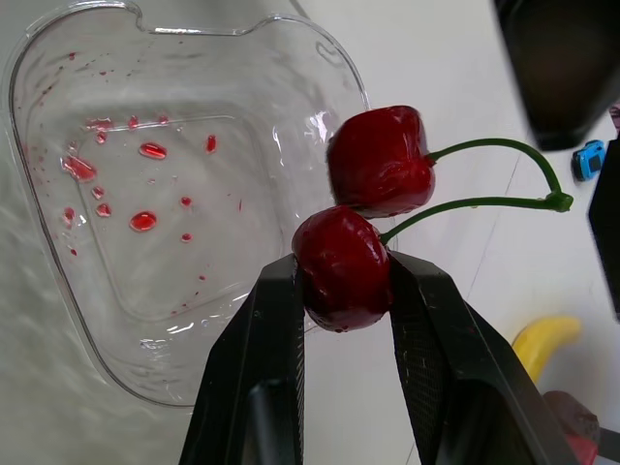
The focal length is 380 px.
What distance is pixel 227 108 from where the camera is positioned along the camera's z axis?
22.2 cm

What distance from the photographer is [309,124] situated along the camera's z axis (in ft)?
0.843

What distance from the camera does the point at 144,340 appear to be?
0.627 feet

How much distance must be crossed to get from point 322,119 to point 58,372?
0.209 metres

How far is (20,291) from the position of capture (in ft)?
0.541

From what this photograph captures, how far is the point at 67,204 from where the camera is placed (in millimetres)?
175

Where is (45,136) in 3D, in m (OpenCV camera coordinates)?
(-0.121, -0.044, 0.172)

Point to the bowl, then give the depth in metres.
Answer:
[170,257], 0.200 metres

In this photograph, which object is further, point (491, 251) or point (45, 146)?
point (491, 251)

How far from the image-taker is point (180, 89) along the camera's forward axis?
20.9 cm

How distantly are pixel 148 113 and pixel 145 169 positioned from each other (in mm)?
29

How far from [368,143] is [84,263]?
5.89 inches

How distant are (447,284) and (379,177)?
1.30 inches

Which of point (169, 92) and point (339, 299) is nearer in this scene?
point (339, 299)

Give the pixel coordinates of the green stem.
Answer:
[558,201]

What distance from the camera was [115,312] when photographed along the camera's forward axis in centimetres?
18.4

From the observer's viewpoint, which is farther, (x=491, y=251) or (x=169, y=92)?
(x=491, y=251)

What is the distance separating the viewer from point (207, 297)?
21.1 centimetres

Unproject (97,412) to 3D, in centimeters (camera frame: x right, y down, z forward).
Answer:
(-10.1, 8.6, 17.9)
